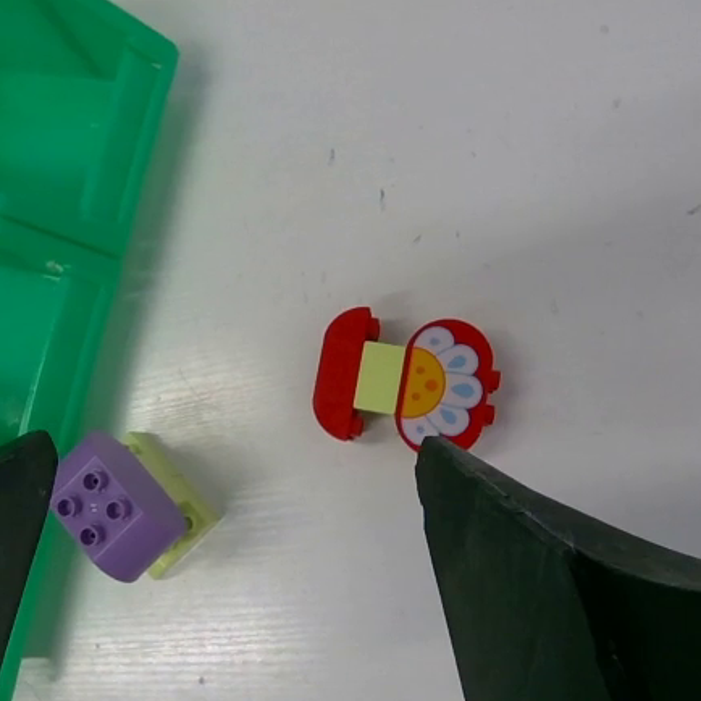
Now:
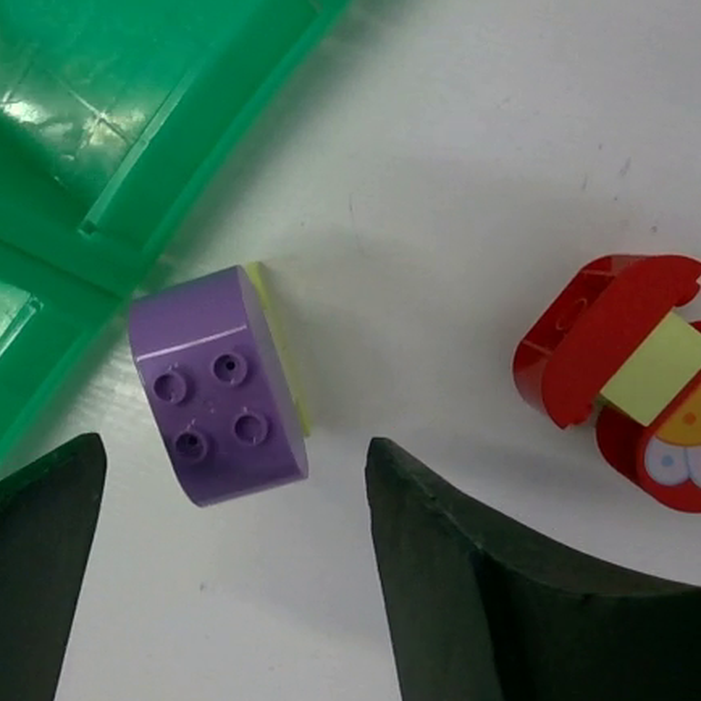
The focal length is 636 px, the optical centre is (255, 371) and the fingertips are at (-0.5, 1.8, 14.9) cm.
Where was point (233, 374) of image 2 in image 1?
[97, 484]
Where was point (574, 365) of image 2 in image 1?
[331, 399]
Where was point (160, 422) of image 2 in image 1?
[68, 529]
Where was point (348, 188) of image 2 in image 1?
[176, 365]
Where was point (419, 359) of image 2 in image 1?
[263, 444]
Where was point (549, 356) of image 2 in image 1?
[313, 399]
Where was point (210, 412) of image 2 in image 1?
[93, 511]
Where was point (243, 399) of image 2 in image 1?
[106, 496]
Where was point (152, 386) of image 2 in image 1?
[57, 510]
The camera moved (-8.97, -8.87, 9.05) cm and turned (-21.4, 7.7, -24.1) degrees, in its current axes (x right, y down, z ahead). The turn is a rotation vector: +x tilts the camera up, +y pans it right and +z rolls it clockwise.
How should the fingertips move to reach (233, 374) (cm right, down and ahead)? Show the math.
In image 1: (97, 484)
Lens distortion: small
With the camera's turn undone = (97, 484) rotated by (21.4, -7.7, 24.1) degrees = (15, 150)
Shift in y = 150 - 374 = -224 px
Pixels from centre = 150 - 371 = -221 px
Depth = (focal length * move down - pixels from centre * move ahead) / shift = (636 * (-8.87) - (-221) * 9.05) / (-224) = (-5641.32 - (-2000.05)) / (-224) = -3641.27 / (-224) = 16.3 cm
Right of the camera = (x - centre x) * depth / focal length = (233 - 255) * 16.3 / 636 = -0.6 cm
Down from the camera = (y - centre y) * depth / focal length = (374 - 371) * 16.3 / 636 = 0.1 cm
From the fingertips = (right, down, depth) - fingertips = (-0.6, 0.1, 16.3) - (-0.5, 1.8, 14.9) = (-0.1, -1.7, 1.4) cm
Between the fingers? no
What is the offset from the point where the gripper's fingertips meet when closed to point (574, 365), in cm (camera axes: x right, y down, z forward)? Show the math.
In image 1: (331, 399)
Lens distortion: small
With the camera's turn undone = (331, 399) rotated by (21.4, -7.7, 24.1) degrees = (281, 174)
Shift in x = 281 - 574 = -293 px
Pixels from centre = 281 - 255 = 26 px
Depth = (focal length * move right - pixels from centre * move ahead) / shift = (636 * (-8.97) - 26 * 9.05) / (-293) = (-5704.92 - 235.3) / (-293) = -5940.22 / (-293) = 20.3 cm
Right of the camera = (x - centre x) * depth / focal length = (574 - 255) * 20.3 / 636 = 10.2 cm
Down from the camera = (y - centre y) * depth / focal length = (365 - 371) * 20.3 / 636 = -0.2 cm
From the fingertips = (right, down, depth) - fingertips = (10.2, -0.2, 20.3) - (-0.5, 1.8, 14.9) = (10.7, -2.0, 5.4) cm
Between the fingers? no
